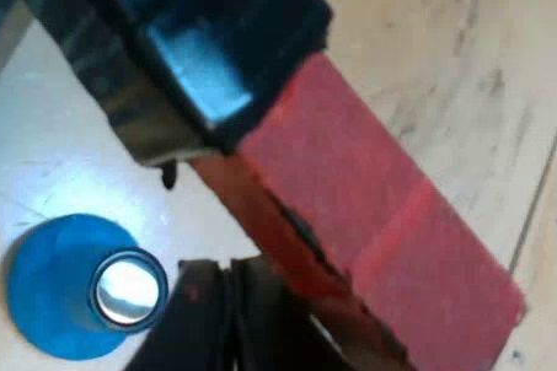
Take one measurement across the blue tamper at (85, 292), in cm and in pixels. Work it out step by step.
Actual size ≈ 5.1 cm
Endpoints: (42, 223), (119, 345)
Size in pixels = √((119 - 42)² + (345 - 223)²) = 144 px
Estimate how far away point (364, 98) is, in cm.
33.2
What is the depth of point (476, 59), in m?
0.36
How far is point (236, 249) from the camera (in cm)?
29.6
